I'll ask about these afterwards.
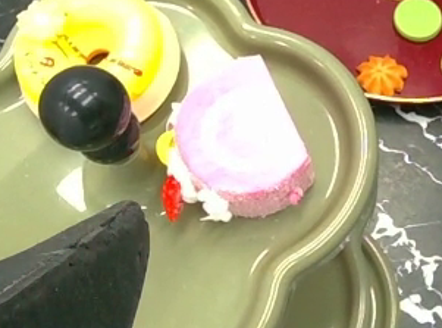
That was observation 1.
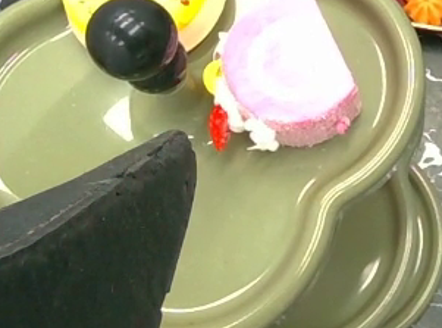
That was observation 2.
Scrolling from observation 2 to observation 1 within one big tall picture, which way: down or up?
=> up
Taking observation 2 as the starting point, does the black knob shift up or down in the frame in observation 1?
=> down
